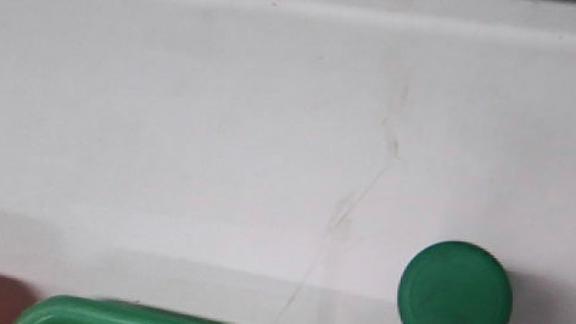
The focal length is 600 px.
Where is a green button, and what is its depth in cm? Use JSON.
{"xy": [456, 288], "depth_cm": 20.1}
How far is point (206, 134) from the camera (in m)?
0.304
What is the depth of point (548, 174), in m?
0.282
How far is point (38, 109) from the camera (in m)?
0.318
